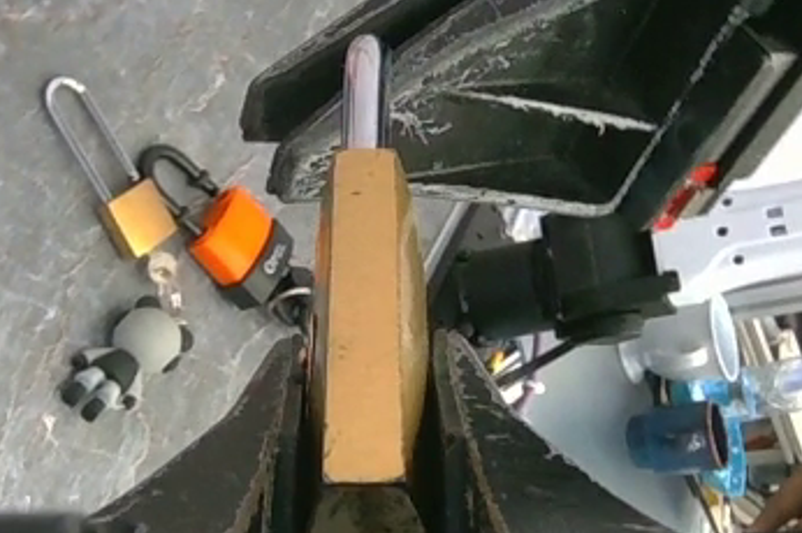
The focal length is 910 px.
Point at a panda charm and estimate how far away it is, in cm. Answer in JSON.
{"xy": [151, 339], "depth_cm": 36.1}
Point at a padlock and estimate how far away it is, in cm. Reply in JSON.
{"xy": [135, 214], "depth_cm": 37.9}
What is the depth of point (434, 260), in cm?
61.9
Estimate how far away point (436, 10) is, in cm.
17.3
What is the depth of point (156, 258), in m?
0.390
